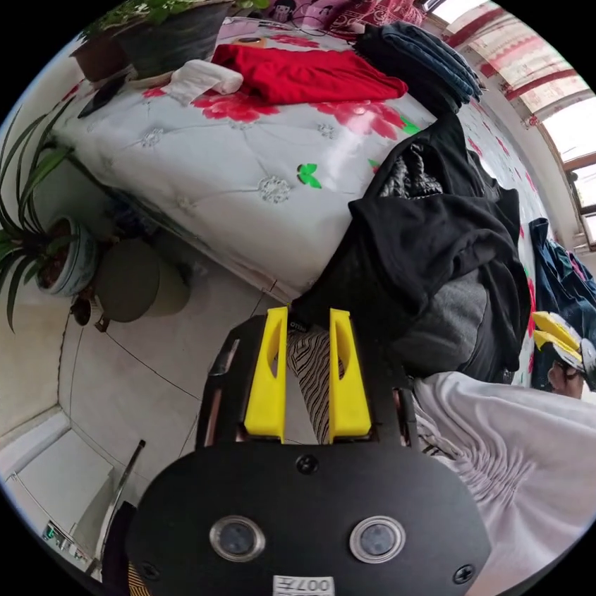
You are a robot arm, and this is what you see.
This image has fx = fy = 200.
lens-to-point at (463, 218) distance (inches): 9.1
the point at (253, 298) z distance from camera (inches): 40.6
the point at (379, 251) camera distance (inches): 7.6
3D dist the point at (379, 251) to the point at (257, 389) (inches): 7.1
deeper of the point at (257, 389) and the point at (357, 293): point at (357, 293)
